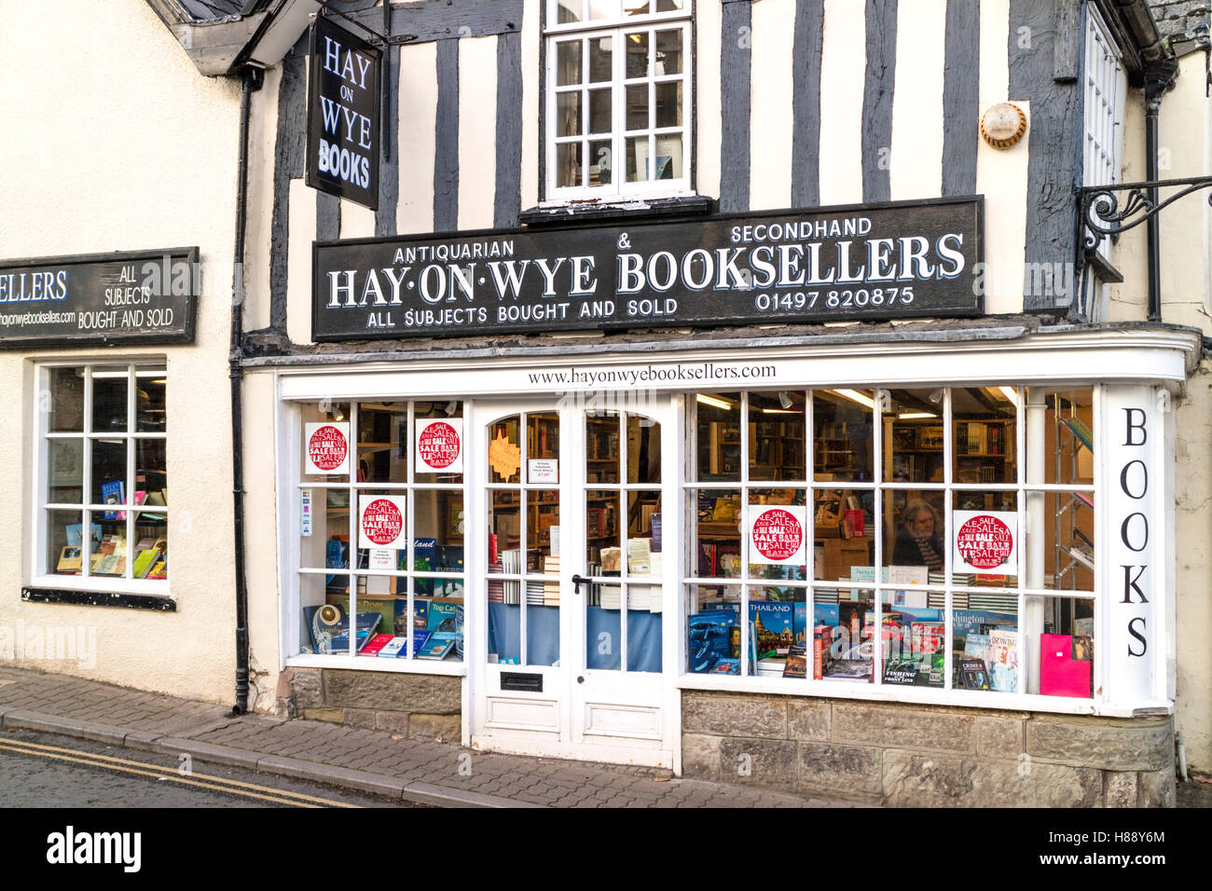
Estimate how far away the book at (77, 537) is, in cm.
871.1
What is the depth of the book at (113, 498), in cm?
852.3
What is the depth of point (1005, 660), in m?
6.188
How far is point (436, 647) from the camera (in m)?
7.477
